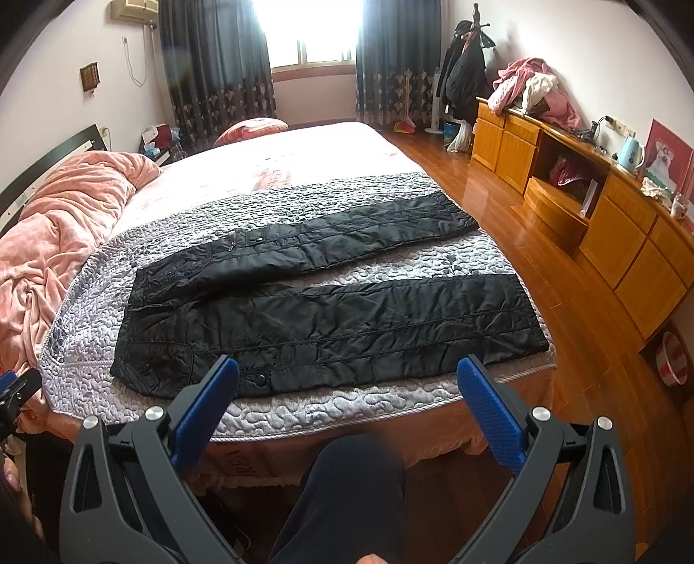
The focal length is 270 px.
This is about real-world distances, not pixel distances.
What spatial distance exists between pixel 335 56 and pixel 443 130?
1.752m

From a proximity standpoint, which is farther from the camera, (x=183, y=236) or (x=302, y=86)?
(x=302, y=86)

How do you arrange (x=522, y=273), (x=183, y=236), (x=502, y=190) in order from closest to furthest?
(x=183, y=236), (x=522, y=273), (x=502, y=190)

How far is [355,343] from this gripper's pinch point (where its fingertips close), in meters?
0.318

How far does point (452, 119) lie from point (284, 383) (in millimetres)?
3450

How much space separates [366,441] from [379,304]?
0.242 m

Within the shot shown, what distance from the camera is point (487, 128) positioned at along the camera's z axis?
1.803 meters

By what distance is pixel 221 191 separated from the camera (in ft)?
3.087

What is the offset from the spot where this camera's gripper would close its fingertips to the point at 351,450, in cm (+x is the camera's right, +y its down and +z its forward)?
(0.5, 18.8, 18.2)

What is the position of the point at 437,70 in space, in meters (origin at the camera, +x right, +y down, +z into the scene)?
(1.183, -2.802, 2.493)

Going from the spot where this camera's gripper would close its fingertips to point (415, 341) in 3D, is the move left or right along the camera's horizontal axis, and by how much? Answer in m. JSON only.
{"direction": "right", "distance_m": 0.116}

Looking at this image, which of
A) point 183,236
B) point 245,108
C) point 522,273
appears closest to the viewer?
point 183,236

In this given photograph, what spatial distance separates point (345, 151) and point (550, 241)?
4.661ft

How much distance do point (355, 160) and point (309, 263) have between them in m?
0.712

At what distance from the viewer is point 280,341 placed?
17.10 inches

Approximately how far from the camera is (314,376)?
16.10 inches

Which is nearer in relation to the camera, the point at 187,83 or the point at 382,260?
the point at 382,260

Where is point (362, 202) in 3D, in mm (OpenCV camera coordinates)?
(47, -244, 763)

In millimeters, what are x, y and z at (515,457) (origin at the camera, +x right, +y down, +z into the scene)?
(57, 58, 62)

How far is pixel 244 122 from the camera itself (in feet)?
6.000

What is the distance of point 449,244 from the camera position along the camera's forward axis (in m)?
0.618

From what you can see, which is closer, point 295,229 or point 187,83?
point 295,229

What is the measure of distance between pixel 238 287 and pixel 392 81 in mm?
3436

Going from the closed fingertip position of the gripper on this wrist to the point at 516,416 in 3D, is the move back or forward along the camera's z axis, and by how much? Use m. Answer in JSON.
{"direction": "back", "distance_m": 0.055}

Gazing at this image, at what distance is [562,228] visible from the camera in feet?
4.163

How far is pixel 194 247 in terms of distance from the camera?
61.5cm

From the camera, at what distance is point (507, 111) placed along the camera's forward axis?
1.491 metres
